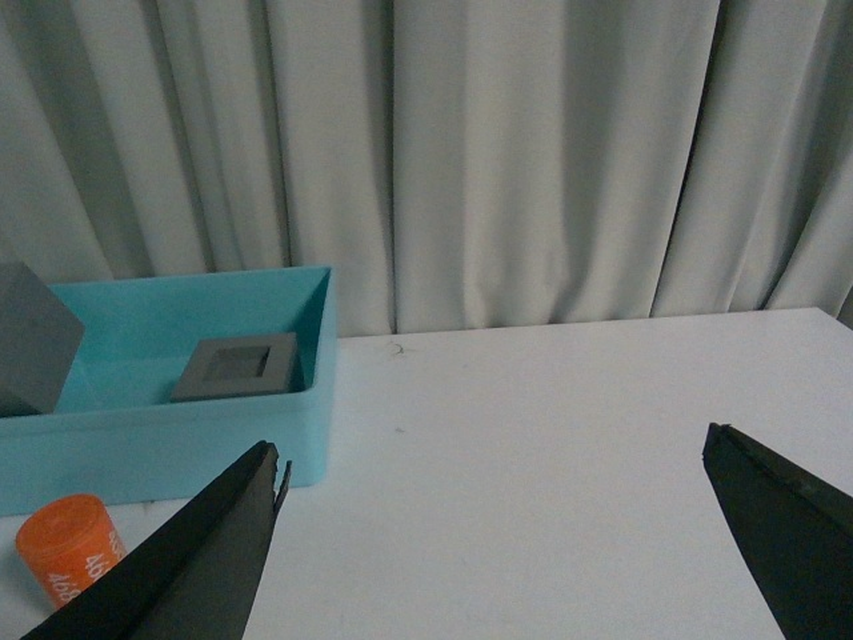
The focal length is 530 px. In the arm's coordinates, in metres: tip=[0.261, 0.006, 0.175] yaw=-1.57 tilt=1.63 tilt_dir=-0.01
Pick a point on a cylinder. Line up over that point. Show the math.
Cylinder: at (65, 546)
Where the gripper would land: below the picture
Error right in the picture ≈ -0.219 m
Error up in the picture ≈ 0.132 m
Picture right, in the arm's axes = (cos(yaw), sin(yaw)) = (cos(-1.57), sin(-1.57)) = (0.001, -1.000)
Picture up, in the arm's axes = (-sin(yaw), cos(yaw)) = (1.000, 0.001)
Move = error right × picture right + error up × picture up = -0.219 × (0.001, -1.000) + 0.132 × (1.000, 0.001) = (0.132, 0.219) m
New position = tip + move = (0.261, 0.006) + (0.132, 0.219) = (0.393, 0.225) m
Length of the move = √(0.132² + 0.219²) = 0.256 m
Lined up before the move (within 0.02 m)? 0.256 ≥ 0.02, so no
